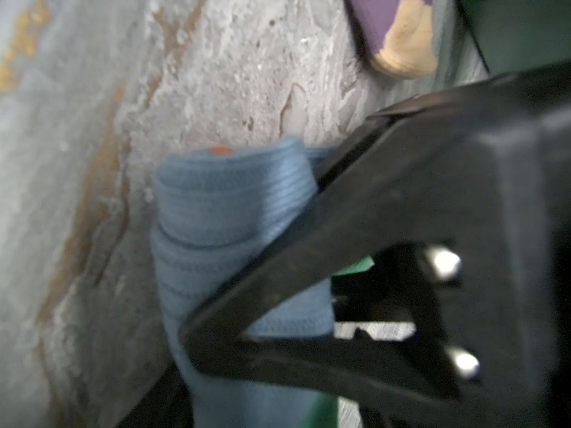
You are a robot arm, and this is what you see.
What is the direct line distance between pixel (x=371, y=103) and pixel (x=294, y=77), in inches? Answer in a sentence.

From pixel (x=371, y=103) to pixel (x=294, y=77) it is 2.7 inches.

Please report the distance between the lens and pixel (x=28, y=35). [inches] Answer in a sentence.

The camera is separated from pixel (x=28, y=35) by 1.8 inches.

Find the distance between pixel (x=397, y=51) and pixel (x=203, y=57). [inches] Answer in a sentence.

The straight-line distance between pixel (x=397, y=51) and pixel (x=203, y=57) is 3.9 inches.

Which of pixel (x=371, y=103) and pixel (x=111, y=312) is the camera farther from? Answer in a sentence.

Comparing how far pixel (x=371, y=103) and pixel (x=111, y=312) are from the camera, the farther is pixel (x=371, y=103).

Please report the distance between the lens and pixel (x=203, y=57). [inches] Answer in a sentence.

Pixel (x=203, y=57) is at a depth of 2.7 inches.

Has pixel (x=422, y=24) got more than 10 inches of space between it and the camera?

no

